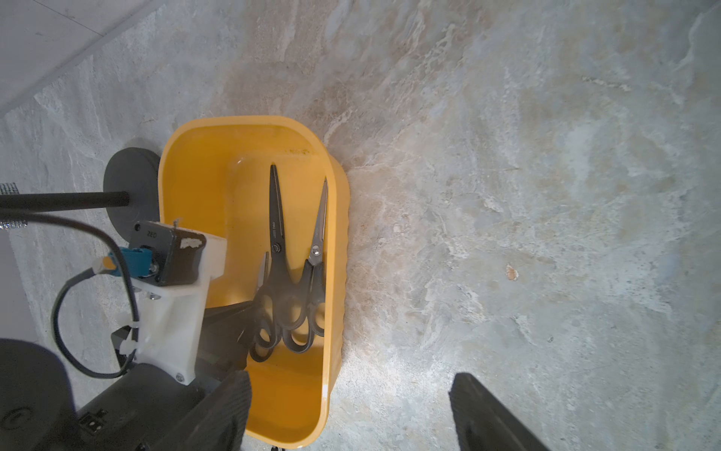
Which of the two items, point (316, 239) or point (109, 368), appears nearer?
point (316, 239)

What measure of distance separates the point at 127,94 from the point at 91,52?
0.080 meters

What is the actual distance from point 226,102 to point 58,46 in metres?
0.284

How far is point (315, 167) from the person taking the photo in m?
0.239

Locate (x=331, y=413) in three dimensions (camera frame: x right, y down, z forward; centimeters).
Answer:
(-1.9, 17.7, 27.5)

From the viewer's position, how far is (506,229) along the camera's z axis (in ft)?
0.639

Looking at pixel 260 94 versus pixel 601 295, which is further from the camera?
pixel 260 94

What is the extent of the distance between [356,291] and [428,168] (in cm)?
12.2

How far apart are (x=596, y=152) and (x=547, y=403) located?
0.180m

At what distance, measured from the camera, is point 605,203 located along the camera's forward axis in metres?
0.172

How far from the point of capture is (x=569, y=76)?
0.554ft

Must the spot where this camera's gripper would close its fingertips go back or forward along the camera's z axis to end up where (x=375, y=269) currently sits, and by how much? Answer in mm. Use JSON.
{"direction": "forward", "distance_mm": 140}

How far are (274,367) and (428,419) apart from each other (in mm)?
168

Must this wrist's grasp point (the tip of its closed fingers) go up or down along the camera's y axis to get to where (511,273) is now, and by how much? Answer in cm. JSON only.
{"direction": "up", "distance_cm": 2.5}

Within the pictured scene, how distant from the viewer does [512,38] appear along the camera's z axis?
6.94 inches

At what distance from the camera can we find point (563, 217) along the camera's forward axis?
181mm

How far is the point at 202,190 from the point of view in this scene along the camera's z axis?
254 mm

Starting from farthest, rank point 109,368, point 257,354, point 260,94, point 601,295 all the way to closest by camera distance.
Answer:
1. point 109,368
2. point 257,354
3. point 260,94
4. point 601,295

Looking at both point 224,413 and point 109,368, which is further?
point 109,368

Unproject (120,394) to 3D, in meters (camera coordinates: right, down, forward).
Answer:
(-0.152, 0.096, 0.168)

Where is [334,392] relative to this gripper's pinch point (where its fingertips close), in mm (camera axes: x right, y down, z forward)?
(-17, 102, 175)

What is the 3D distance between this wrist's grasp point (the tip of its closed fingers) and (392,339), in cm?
15.5

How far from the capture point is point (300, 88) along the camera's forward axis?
0.234 meters

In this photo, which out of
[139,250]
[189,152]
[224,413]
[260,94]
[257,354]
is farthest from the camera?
[257,354]

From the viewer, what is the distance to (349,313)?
251 mm

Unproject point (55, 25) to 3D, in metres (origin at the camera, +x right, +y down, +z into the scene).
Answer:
(-0.357, -0.243, 0.309)

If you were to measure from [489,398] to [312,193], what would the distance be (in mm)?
203
